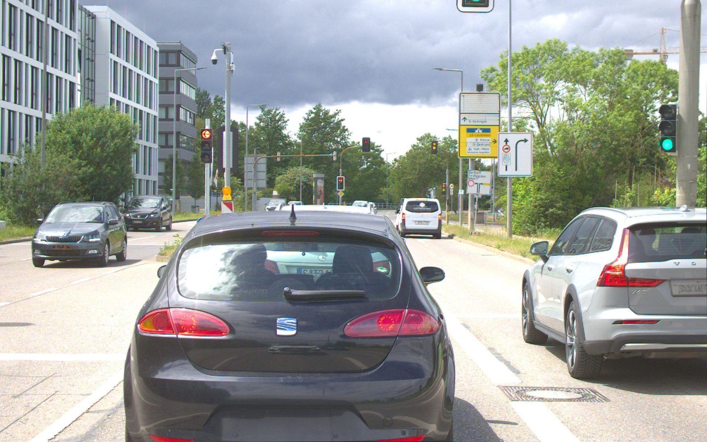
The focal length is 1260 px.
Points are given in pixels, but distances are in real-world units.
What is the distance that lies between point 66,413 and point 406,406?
3615 millimetres

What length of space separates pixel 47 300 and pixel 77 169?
3632cm

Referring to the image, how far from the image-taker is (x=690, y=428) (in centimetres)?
865

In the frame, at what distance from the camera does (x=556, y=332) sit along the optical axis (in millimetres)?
12609

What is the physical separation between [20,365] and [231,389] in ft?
19.2

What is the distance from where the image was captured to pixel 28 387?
1019 centimetres

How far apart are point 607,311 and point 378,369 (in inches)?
174

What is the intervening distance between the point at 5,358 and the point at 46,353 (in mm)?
532

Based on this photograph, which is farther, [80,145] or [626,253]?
[80,145]

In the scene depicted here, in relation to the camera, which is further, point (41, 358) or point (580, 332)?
point (41, 358)

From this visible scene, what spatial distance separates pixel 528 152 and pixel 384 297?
4021 cm

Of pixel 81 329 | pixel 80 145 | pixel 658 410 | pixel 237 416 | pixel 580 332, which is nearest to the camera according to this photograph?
pixel 237 416

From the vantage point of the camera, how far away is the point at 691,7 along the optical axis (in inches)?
859

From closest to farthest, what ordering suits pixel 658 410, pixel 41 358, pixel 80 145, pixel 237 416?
pixel 237 416
pixel 658 410
pixel 41 358
pixel 80 145

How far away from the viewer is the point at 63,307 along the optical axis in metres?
17.6

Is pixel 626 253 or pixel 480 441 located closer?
pixel 480 441

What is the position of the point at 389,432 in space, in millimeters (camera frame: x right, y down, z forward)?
(181, 1023, 6013)

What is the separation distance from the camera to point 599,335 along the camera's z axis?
33.7 ft

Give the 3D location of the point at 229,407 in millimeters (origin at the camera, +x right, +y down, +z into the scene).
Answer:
(-583, 913, 6071)

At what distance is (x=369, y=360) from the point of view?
6.13 meters

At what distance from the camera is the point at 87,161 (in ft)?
178

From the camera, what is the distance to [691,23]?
22.0m

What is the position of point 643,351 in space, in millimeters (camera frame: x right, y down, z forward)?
(2323, 1068, 10015)
